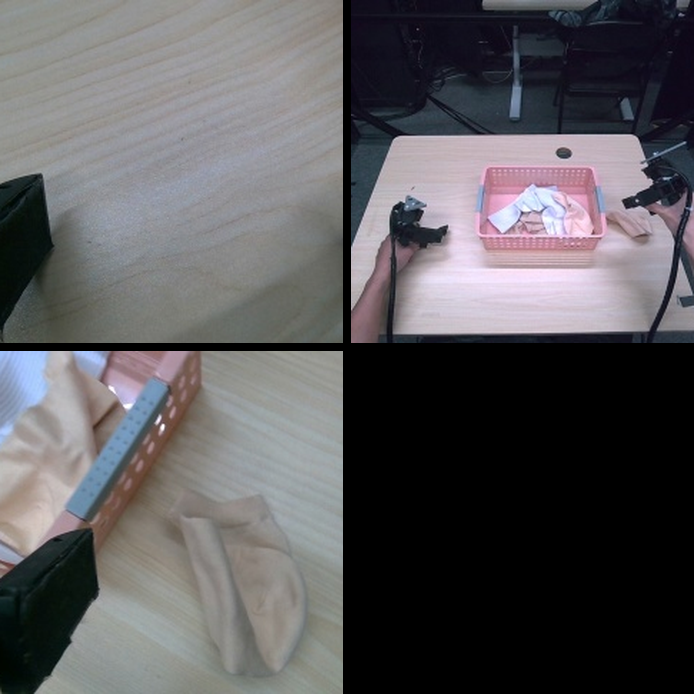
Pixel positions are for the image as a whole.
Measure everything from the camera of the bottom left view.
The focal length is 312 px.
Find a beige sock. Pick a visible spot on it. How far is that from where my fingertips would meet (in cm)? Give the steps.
Where the fingertips would meet: pixel (227, 540), depth: about 11.2 cm
Beige sock: pixel (249, 590), depth: about 21.5 cm
Forward = object depth - fingertip depth = 21.5 - 11.2 = 10.3 cm
Right of the fingertips: about 2.4 cm
Down from the fingertips: about 4.1 cm
Straight-line distance = sqrt(forward^2 + right^2 + down^2) = sqrt(10.3^2 + 2.4^2 + 4.1^2) = 11.3 cm
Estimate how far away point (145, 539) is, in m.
0.226
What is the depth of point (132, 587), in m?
0.220
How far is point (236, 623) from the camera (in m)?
0.209
